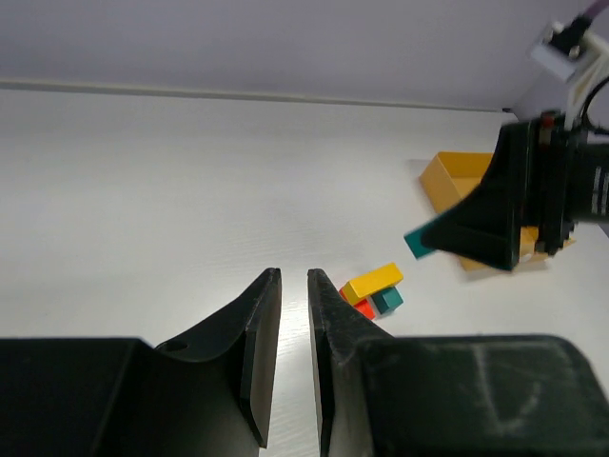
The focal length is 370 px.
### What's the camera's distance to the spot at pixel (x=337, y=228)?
Approx. 54.3 centimeters

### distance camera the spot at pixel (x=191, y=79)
Approx. 63.3 centimeters

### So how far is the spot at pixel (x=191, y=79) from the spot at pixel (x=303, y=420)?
Approx. 55.5 centimeters

